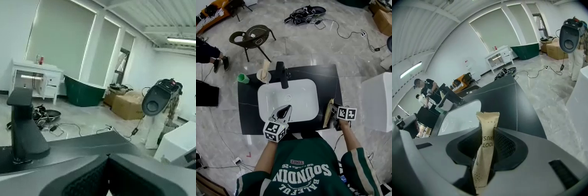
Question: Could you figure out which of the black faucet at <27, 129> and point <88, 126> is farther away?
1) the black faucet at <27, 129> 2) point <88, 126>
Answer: 2

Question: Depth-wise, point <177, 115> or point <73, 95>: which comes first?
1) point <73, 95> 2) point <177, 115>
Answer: 1

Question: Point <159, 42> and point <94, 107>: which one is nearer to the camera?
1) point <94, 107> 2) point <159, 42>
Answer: 1

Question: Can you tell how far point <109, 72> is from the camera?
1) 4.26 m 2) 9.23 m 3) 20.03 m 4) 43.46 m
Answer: 1

